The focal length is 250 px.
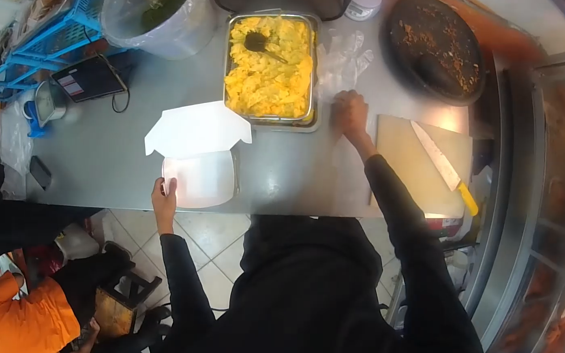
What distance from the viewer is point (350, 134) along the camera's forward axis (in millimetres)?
545

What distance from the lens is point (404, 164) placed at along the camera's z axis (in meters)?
0.630

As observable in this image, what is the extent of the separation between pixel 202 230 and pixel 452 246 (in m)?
1.586

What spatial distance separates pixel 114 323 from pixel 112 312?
0.101m

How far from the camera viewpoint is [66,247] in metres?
1.079

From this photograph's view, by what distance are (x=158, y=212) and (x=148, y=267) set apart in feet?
3.979

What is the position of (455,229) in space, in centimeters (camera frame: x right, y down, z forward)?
(102.9, 27.4, 118.8)

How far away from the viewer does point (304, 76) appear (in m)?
0.560

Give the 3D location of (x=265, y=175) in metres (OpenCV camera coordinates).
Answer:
(-0.044, -0.002, 0.650)

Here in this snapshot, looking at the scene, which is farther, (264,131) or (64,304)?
(64,304)

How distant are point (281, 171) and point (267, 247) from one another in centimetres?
24.5

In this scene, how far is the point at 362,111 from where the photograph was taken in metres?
0.547

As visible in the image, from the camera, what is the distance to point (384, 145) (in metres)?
0.630

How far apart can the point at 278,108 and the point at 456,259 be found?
4.635ft

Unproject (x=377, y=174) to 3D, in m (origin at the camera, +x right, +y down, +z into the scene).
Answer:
(0.189, -0.006, 0.473)

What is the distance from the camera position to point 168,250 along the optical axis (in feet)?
1.622

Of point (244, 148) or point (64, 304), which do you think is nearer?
point (244, 148)

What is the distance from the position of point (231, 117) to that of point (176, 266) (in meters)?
0.363

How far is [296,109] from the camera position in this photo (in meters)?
0.586

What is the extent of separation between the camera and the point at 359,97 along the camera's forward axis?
21.89 inches
